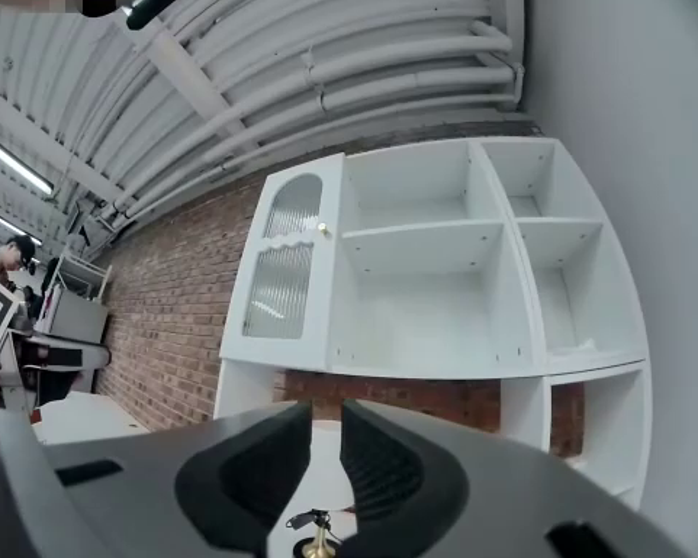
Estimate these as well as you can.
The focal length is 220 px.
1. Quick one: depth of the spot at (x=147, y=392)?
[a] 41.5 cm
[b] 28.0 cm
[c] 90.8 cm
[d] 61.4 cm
c
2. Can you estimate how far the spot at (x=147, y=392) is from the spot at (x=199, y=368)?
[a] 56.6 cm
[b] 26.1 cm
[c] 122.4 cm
a
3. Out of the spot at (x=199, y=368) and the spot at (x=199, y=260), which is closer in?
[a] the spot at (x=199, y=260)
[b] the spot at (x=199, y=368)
b
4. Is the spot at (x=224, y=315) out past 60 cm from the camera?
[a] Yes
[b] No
a
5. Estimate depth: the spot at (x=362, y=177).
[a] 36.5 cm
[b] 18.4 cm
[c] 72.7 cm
c
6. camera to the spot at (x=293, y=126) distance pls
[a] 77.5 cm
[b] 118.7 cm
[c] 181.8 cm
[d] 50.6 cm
b
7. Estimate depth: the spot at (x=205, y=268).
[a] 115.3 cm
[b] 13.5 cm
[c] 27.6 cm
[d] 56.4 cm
a
